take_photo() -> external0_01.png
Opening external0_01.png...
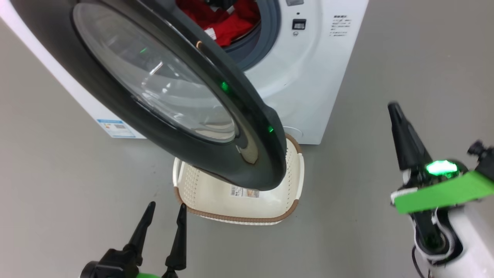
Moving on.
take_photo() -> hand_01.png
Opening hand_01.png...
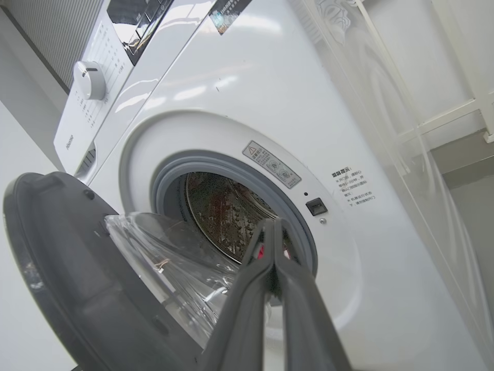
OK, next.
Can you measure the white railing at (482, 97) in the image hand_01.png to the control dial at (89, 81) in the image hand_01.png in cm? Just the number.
107.9
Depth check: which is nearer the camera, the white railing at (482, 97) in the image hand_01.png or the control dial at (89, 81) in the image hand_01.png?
control dial
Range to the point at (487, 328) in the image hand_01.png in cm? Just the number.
37.4
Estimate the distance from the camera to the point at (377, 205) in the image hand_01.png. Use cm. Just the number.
25.9
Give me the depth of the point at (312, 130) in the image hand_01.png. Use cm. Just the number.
25.3
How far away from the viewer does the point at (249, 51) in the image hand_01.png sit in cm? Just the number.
24.8
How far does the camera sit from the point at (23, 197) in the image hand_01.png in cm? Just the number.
20.9
